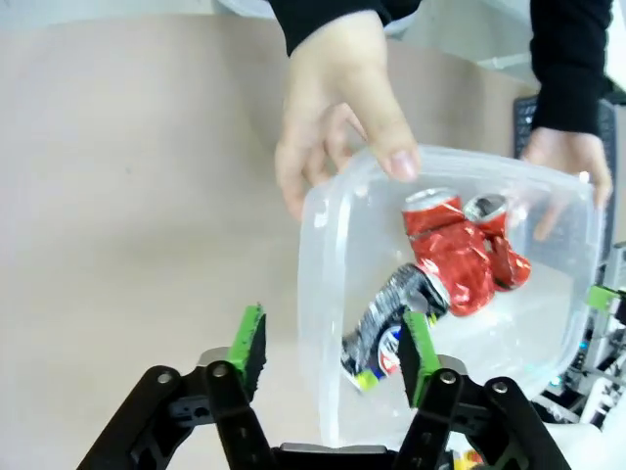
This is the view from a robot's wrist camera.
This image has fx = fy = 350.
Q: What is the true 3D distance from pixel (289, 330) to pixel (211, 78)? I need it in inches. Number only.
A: 12.0
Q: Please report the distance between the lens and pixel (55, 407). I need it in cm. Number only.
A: 32.4
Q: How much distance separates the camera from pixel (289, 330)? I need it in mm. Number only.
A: 424
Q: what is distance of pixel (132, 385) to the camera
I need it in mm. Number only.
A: 361
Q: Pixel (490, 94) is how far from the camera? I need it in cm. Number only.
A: 49.1
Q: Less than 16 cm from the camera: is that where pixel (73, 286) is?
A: No.
